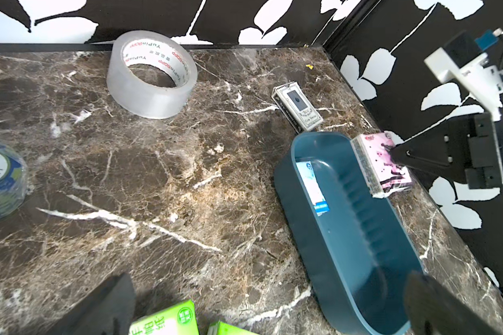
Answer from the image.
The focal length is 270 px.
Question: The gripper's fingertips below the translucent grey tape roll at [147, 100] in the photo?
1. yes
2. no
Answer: 1

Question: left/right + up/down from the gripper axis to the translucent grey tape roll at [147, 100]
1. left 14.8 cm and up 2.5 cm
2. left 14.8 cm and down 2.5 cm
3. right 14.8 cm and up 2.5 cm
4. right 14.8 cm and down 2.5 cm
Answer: 2

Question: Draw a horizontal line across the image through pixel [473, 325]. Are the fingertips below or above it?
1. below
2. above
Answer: 2

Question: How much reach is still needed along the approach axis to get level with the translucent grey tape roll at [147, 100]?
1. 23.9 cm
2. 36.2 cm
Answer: 1

